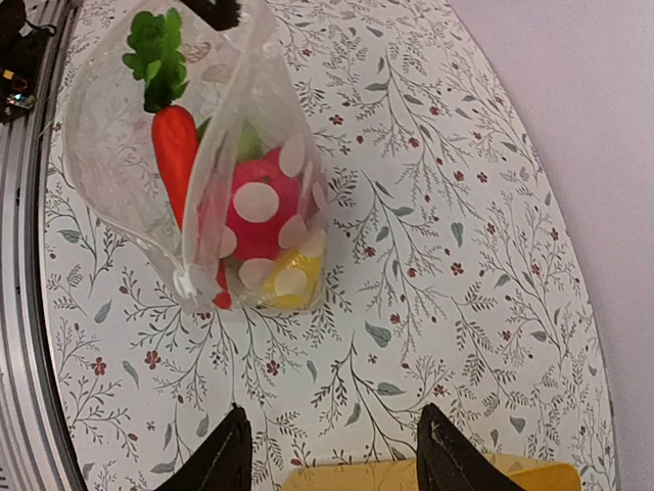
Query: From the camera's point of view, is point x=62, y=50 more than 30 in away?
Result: no
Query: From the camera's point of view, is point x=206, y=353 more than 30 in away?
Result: no
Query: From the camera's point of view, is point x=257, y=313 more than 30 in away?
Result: no
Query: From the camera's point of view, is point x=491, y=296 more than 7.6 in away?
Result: yes
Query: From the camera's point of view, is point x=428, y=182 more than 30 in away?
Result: no
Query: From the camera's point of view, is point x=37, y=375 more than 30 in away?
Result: no
